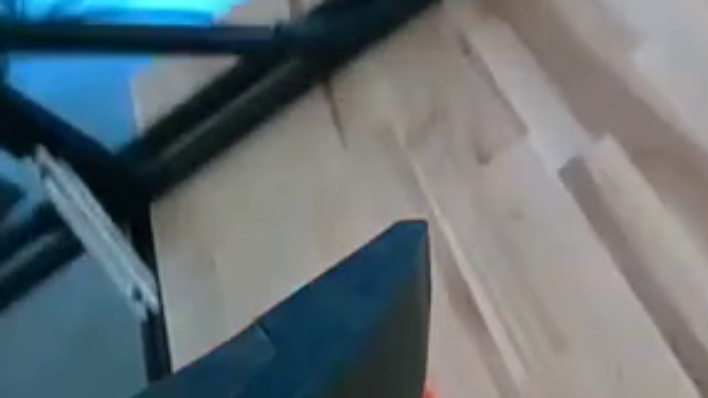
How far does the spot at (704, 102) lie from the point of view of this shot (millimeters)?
483 millimeters
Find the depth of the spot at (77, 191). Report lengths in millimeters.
693 millimeters
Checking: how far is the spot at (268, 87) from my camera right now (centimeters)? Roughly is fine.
72 centimeters
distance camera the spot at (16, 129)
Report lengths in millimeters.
666 millimeters
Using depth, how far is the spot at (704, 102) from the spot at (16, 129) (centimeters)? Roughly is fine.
51 centimeters
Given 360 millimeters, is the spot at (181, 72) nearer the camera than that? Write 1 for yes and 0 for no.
0
